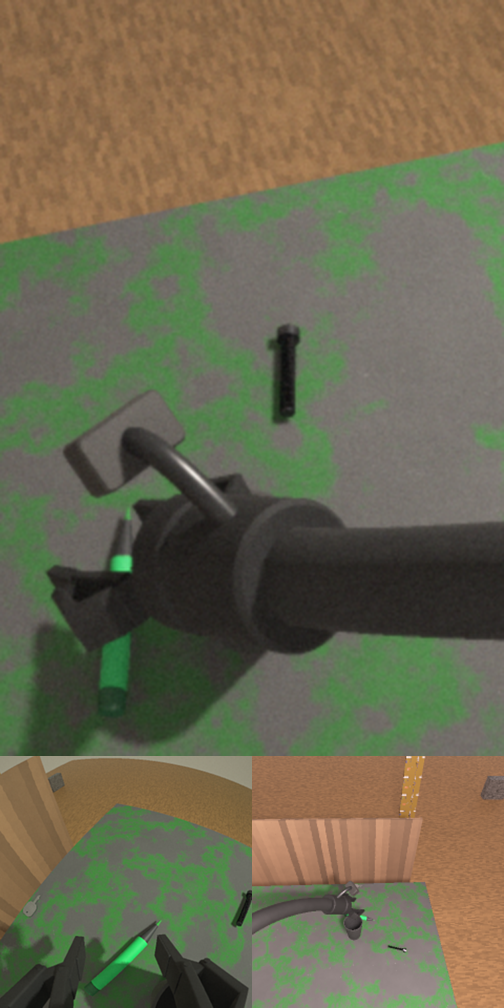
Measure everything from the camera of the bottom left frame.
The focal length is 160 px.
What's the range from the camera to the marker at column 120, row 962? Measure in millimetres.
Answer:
189
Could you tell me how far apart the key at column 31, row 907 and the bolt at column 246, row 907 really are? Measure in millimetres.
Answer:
385
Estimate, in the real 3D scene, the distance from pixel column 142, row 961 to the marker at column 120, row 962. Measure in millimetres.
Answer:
34
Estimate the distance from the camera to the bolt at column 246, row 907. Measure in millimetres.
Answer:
220
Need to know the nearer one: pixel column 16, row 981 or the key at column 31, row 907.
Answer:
pixel column 16, row 981
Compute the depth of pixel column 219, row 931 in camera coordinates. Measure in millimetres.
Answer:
218
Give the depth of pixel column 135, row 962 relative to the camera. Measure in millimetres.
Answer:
204
